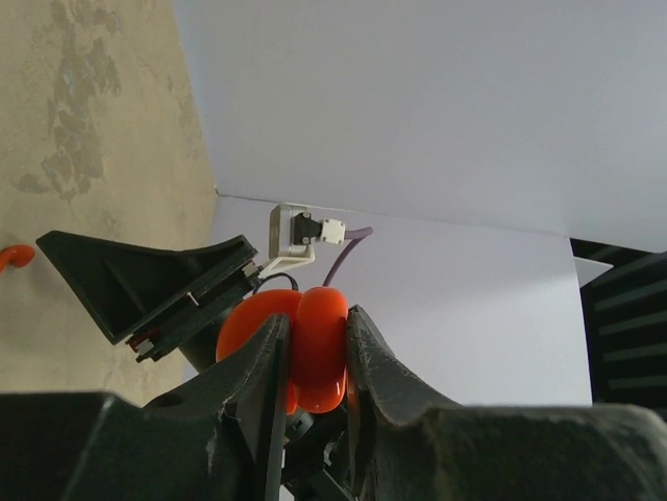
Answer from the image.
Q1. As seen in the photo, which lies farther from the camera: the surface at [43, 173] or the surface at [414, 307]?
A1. the surface at [414, 307]

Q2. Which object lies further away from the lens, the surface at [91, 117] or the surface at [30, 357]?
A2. the surface at [91, 117]

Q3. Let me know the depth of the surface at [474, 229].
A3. roughly 104.4 centimetres

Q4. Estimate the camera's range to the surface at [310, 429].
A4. roughly 29.8 centimetres

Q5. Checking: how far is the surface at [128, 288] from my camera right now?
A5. roughly 25.1 centimetres

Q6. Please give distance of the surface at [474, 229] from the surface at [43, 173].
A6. roughly 94.3 centimetres

